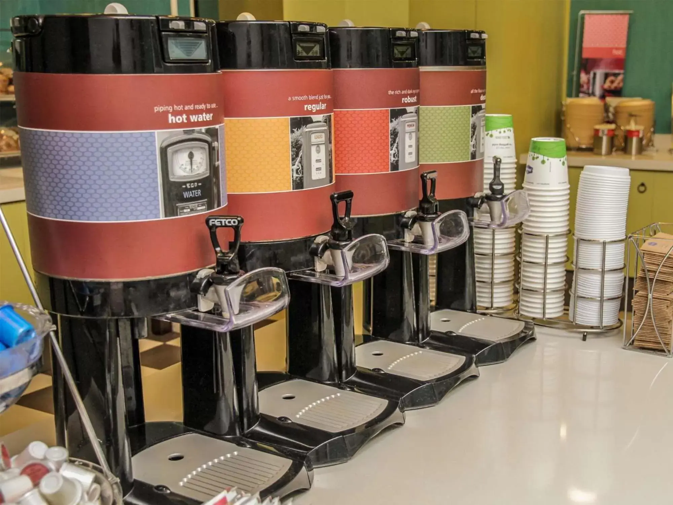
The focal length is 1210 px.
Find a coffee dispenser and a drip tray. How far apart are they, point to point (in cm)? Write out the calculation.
Coffee dispenser: at (290, 234), depth: about 160.7 cm
Drip tray: at (319, 404), depth: about 167.3 cm
Difference in the image plane: about 23.7 cm
Depth difference = 167.3 - 160.7 = 6.6 cm
Distance = sqrt(difference in the image plane^2 + depth difference^2) = sqrt(23.7^2 + 6.6^2) = 24.6 cm
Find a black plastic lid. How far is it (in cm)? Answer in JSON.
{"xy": [114, 44], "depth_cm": 135.5}
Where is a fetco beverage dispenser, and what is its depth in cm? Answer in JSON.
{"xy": [385, 203], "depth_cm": 177.2}
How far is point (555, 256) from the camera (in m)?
2.111
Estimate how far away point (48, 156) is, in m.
1.386
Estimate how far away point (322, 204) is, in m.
1.638
